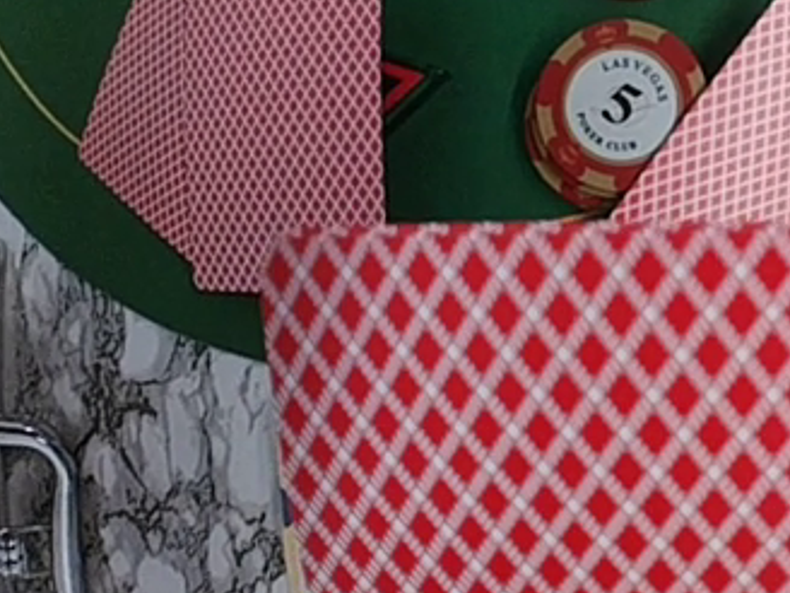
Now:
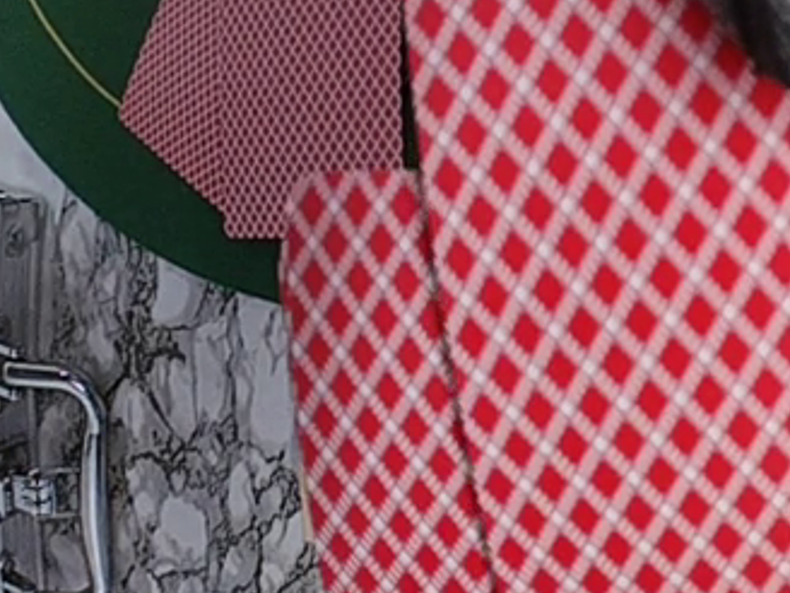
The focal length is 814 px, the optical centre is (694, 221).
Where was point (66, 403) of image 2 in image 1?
[33, 459]
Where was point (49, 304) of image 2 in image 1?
[12, 355]
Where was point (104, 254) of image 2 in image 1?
[68, 302]
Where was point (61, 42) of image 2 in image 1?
[17, 73]
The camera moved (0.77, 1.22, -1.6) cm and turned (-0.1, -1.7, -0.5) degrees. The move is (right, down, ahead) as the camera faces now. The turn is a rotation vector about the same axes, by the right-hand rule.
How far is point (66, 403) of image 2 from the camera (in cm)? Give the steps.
Same point in image 1: (33, 459)
Lens distortion: too large to triangulate
Depth ~ 22.8 cm
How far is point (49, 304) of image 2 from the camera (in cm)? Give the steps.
Same point in image 1: (12, 355)
Lens distortion: too large to triangulate
Depth ~ 22.5 cm
